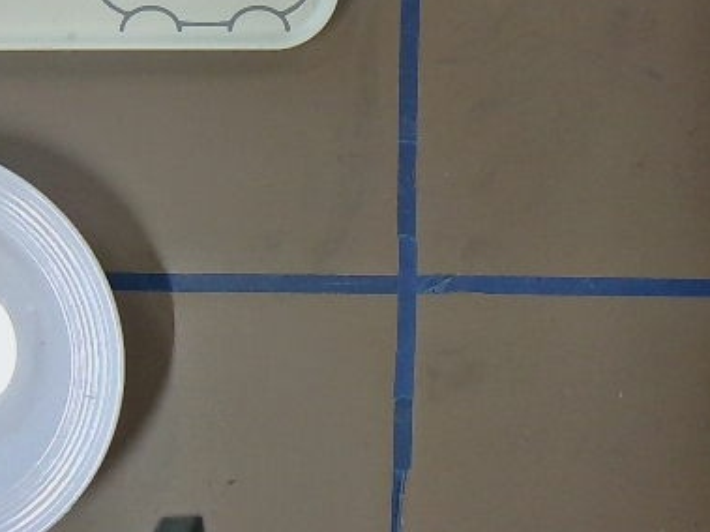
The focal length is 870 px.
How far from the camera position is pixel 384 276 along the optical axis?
18.52 inches

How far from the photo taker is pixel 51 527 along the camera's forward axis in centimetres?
49.4

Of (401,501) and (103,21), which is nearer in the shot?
(103,21)

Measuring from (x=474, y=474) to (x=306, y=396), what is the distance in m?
0.102

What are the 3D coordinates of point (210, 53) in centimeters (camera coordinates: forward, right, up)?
(45.6, -7.6, 11.2)

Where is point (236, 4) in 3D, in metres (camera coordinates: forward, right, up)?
(0.449, -0.061, 0.136)

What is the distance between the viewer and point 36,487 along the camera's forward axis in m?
0.464

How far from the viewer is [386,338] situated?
475mm

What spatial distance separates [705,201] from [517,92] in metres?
0.117

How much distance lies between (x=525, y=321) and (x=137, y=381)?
0.212 meters

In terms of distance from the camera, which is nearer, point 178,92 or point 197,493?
point 178,92

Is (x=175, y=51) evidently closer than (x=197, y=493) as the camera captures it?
Yes

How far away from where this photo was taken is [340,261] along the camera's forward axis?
18.50 inches

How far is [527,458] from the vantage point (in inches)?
18.97

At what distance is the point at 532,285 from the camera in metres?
0.469

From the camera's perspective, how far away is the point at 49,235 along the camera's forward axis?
0.440m

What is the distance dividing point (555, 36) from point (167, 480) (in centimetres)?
31.8

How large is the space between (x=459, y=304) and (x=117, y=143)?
201 mm

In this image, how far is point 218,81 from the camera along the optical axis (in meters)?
0.458

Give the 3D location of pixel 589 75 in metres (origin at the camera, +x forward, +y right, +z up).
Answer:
(0.452, 0.124, 0.101)

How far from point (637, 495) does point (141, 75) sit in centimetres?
35.2
